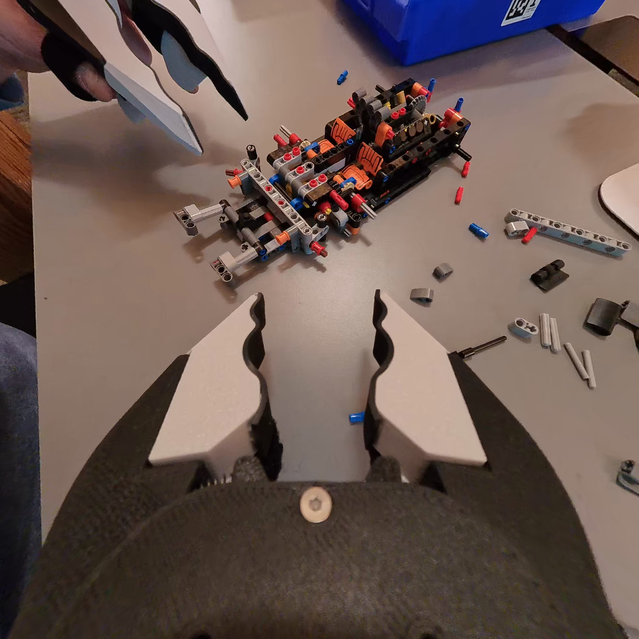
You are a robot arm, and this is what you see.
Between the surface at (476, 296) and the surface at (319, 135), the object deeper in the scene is the surface at (319, 135).
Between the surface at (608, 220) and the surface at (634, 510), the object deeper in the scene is the surface at (608, 220).
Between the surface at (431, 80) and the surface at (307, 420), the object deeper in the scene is the surface at (431, 80).
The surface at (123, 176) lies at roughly 0.24 metres from the camera.
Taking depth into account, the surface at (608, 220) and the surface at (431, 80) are 0.19 metres apart.
